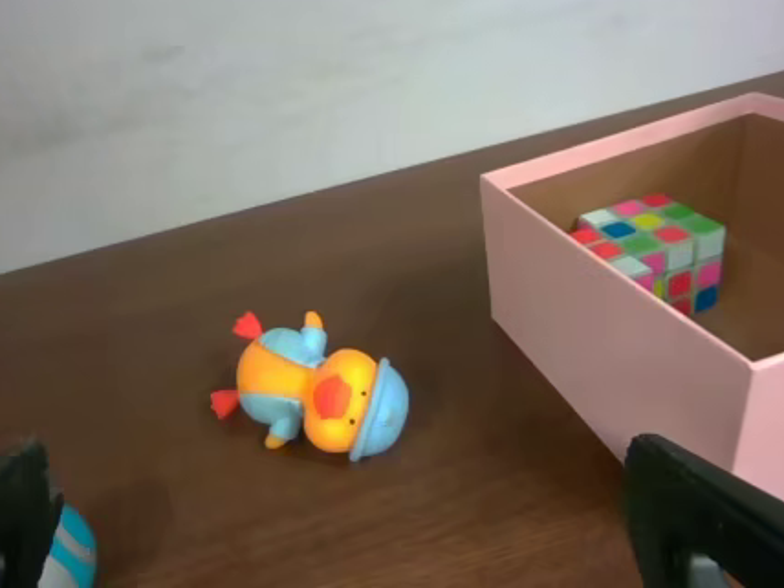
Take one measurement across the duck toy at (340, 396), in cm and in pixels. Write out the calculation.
Actual span ≈ 9.6 cm
Endpoints: (238, 362), (405, 418)
Span in the image = √((405 - 238)² + (418 - 362)²) = 176 px
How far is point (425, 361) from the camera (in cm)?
36.8
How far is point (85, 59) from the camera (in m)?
0.529
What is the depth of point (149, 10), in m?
0.521
